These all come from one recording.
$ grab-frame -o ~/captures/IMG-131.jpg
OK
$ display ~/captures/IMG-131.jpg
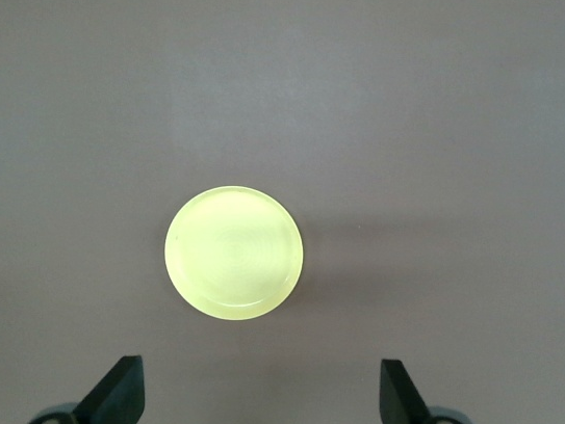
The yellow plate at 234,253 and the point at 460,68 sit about 38.6 centimetres from each other.
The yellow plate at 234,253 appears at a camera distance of 55.4 centimetres.
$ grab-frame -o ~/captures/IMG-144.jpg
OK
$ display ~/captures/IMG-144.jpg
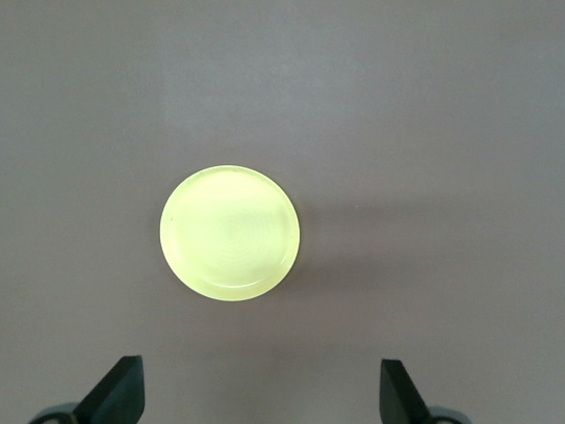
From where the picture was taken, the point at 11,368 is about 59.3 centimetres away.
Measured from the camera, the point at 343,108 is 52.2 centimetres away.
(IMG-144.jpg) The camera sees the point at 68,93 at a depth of 52.7 centimetres.
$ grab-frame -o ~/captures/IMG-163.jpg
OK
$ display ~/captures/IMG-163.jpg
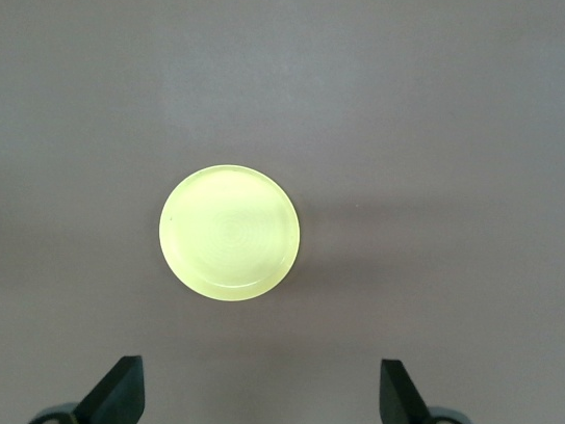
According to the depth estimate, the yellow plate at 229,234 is 54.6 centimetres from the camera.
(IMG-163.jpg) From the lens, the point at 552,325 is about 55.8 centimetres away.
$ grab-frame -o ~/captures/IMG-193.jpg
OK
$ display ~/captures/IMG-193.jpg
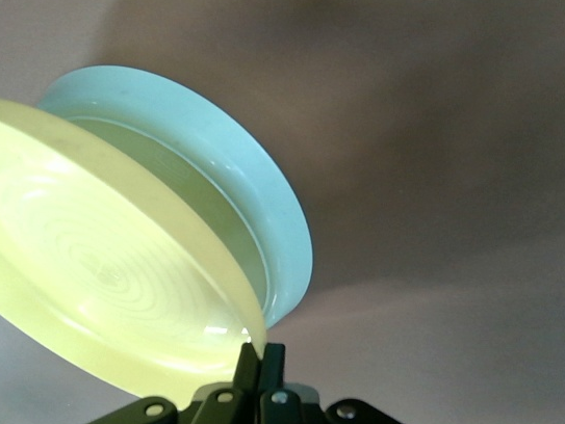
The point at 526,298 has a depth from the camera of 17.5 centimetres.
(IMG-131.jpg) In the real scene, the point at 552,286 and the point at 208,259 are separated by 48.3 centimetres, point to point.
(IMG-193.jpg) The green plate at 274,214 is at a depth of 19.4 centimetres.
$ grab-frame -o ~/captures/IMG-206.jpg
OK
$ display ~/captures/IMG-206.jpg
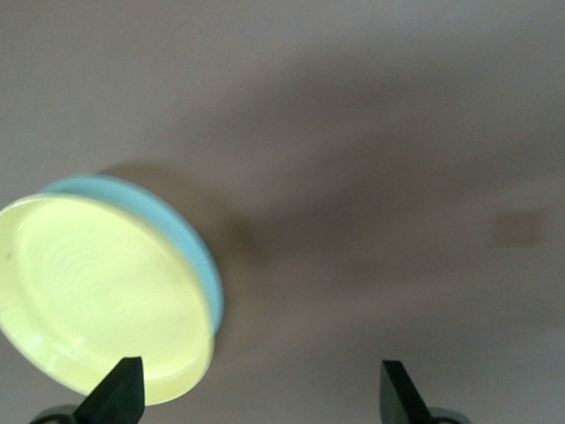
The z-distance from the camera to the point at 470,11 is 20.4 centimetres.
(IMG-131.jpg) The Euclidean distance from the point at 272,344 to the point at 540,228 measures 40.8 centimetres.
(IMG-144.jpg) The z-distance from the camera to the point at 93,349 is 58.5 centimetres.
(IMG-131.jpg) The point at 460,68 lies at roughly 52.1 centimetres from the camera.
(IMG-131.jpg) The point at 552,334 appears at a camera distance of 55.9 centimetres.
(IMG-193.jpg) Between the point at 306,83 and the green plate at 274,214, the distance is 6.4 centimetres.
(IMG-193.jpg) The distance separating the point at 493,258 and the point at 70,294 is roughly 21.1 centimetres.
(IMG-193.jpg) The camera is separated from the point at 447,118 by 14.4 centimetres.
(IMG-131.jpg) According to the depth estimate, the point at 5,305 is 57.3 centimetres from the camera.
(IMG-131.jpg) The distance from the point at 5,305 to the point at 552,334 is 78.2 centimetres.
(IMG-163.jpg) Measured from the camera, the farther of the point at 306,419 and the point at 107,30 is the point at 306,419.
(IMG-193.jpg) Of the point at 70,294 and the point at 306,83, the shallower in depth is the point at 306,83.
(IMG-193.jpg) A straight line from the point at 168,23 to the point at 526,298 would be 19.5 centimetres long.
